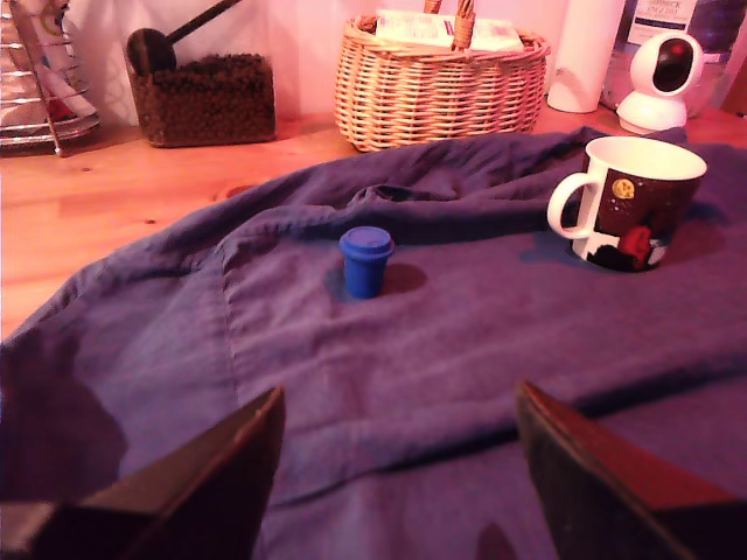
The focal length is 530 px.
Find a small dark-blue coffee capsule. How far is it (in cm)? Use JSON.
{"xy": [368, 260], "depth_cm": 33.4}
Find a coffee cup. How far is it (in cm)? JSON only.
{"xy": [636, 201], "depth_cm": 36.8}
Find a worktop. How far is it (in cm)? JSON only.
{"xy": [117, 223], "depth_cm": 43.2}
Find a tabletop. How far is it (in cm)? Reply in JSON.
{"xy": [350, 385], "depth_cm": 28.3}
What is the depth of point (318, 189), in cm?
42.6
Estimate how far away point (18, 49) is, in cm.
48.7
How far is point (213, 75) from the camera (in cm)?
55.3
